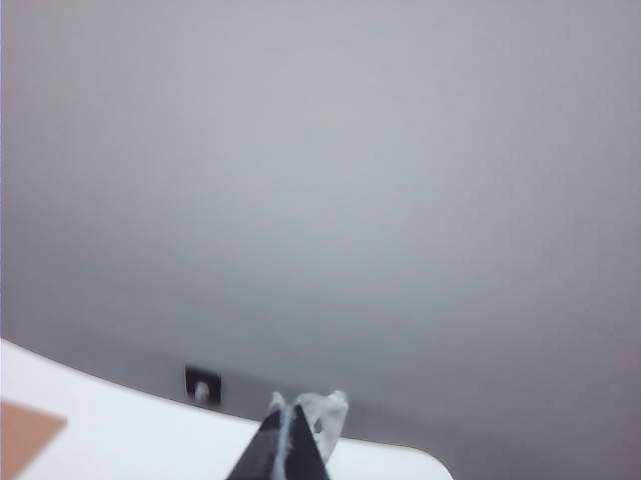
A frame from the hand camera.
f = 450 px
Could you check which is nearer to the camera, the point at [290, 317] or the point at [147, 386]? I'd say the point at [290, 317].
How much distance separates the camera from the point at [534, 212]? 73.8cm from the camera.
Measure the straight-line distance from the point at [290, 317] to the point at [534, 212]. They're about 50.0cm apart.
depth from camera for the point at [479, 258] 78.9cm, roughly.
